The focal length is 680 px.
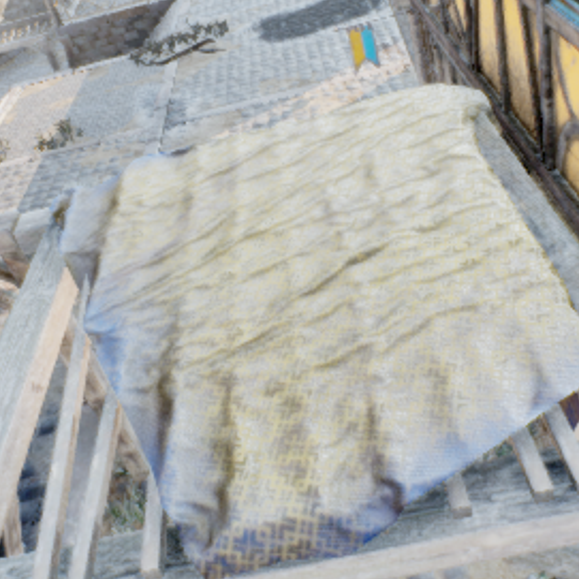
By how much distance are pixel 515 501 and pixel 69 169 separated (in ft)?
37.1

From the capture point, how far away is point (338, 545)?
98.2 inches

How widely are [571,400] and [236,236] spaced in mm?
1963

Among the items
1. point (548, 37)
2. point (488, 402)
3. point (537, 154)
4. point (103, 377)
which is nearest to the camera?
point (488, 402)

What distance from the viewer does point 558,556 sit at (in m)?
2.72

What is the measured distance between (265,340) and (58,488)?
3.42ft

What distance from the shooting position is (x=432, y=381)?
9.14 ft

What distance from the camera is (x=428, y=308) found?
305 cm

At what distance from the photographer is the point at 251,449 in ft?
9.06

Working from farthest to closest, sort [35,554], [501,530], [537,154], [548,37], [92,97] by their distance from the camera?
1. [92,97]
2. [537,154]
3. [548,37]
4. [35,554]
5. [501,530]

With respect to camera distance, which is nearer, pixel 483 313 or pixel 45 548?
pixel 45 548

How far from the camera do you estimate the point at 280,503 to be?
100 inches

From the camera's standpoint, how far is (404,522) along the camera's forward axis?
100 inches

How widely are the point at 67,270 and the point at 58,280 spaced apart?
14 centimetres

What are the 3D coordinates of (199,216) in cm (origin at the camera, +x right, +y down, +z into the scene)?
(-54, -46, 409)

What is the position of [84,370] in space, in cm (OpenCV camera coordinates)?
(-103, 38, 351)

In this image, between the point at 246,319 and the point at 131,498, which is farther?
the point at 131,498

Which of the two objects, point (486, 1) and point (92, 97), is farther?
point (92, 97)

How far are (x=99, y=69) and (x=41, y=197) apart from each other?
606 centimetres

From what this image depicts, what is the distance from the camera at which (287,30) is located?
49.9 ft

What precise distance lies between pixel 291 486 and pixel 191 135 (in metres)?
10.4

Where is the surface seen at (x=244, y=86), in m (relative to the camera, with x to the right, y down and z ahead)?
(-0.91, -4.13, 13.31)

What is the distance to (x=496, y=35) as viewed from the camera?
391 cm
